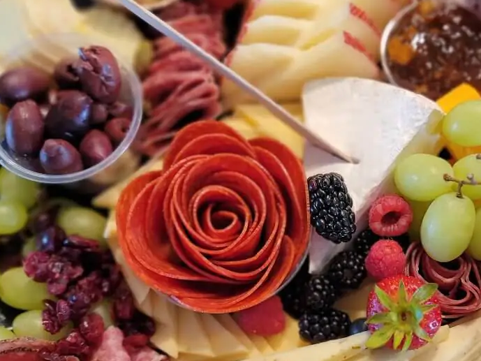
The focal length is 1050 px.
* **measured depth of pixel (408, 175):** 381 mm
* **the wooden skewer distance from lens:** 395 mm
* **the sliced white cheese near (364, 139) distance from lens:** 402 mm
* **camera range to the clear plastic bowl near (47, 61):** 418 mm
* **measured depth of pixel (454, 359):** 375 mm
* **pixel (247, 118) range from camera:** 423 mm
* **pixel (66, 332) camera range:** 394 mm
